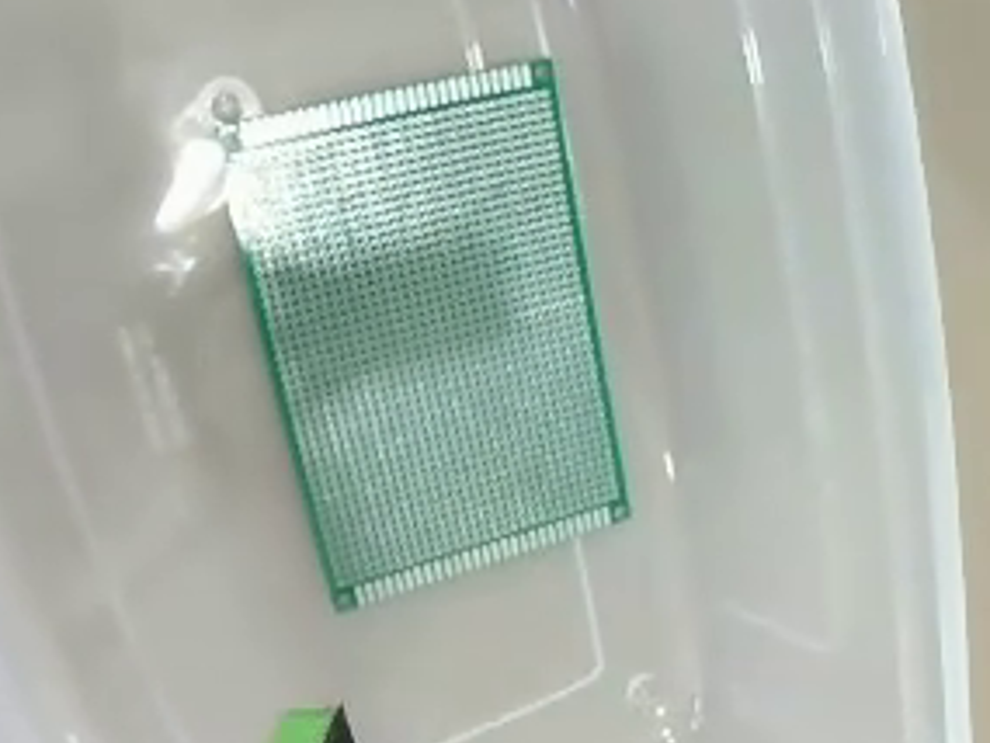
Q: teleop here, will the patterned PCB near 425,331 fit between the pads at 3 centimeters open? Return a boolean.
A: false
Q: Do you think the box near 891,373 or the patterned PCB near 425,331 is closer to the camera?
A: The box, I think.
